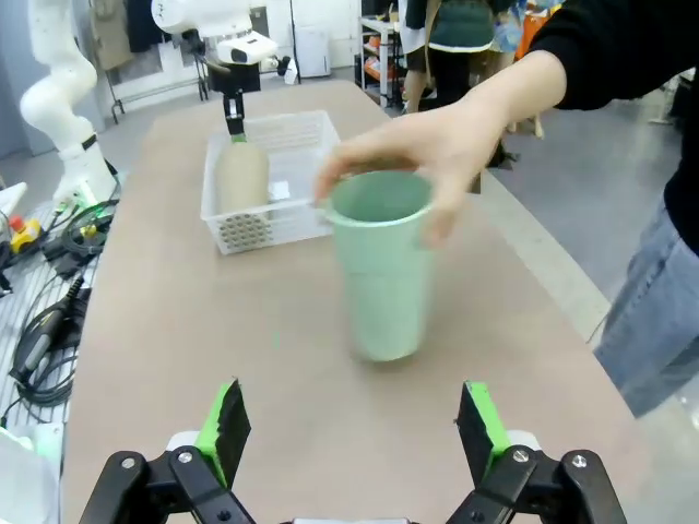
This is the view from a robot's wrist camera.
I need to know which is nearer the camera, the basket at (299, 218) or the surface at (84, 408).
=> the surface at (84, 408)
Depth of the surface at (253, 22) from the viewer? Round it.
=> ~336 centimetres
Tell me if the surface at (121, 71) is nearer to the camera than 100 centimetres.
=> no
